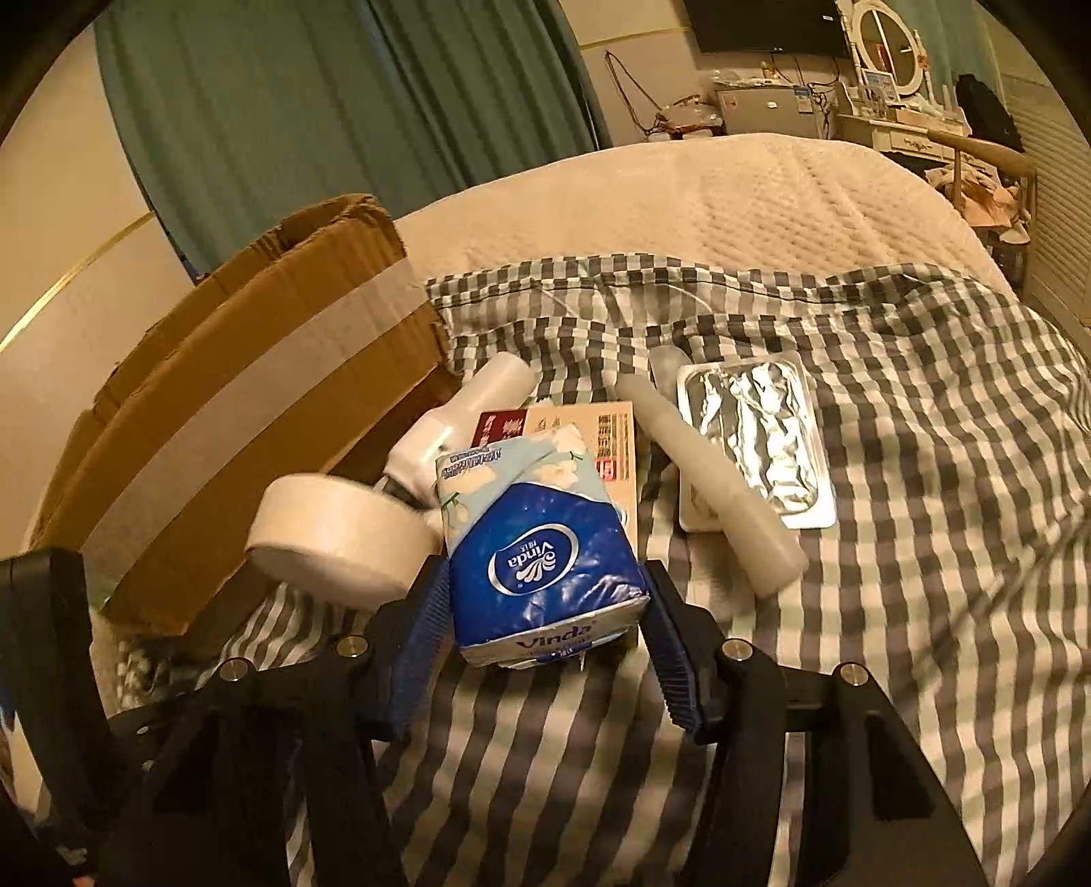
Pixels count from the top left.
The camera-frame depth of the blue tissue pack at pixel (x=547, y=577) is 10.2 centimetres.
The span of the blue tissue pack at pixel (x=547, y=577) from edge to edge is 4.7 centimetres.
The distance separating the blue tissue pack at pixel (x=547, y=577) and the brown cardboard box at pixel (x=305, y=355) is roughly 15.8 centimetres.
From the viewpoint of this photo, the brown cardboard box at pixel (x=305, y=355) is 17.4 centimetres away.
